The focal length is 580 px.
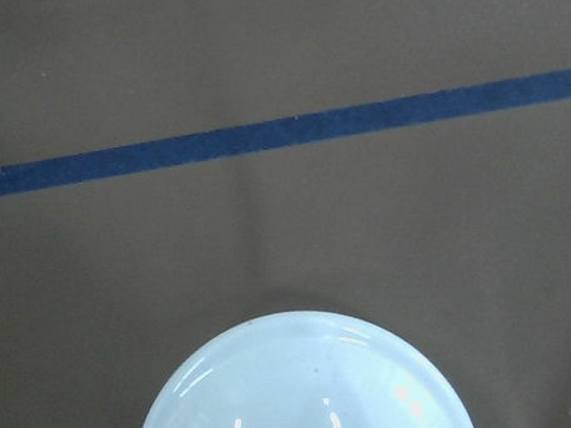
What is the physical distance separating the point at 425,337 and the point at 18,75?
6.43 inches

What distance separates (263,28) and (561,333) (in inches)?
5.62

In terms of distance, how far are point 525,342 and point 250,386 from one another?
0.299 ft

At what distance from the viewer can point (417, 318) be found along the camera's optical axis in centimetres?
19.3

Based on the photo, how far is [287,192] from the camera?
0.640 feet

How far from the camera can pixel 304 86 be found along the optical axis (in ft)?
0.647

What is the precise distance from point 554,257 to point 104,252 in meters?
0.150

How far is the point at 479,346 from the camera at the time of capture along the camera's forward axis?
0.632ft

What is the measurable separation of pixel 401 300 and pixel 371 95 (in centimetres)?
6.9

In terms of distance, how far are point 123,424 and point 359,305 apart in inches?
3.43

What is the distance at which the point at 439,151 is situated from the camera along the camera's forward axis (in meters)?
0.196

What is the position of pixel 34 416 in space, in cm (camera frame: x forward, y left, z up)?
(19.0, 8.3, -6.7)

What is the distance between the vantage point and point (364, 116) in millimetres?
196

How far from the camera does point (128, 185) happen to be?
19.4 centimetres

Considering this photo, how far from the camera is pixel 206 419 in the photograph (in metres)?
0.182

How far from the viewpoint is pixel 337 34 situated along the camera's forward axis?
0.651 feet

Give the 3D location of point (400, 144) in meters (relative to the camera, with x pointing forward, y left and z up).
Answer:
(0.196, -0.039, 0.024)

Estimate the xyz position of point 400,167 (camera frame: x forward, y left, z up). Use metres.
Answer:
(0.196, -0.038, 0.015)
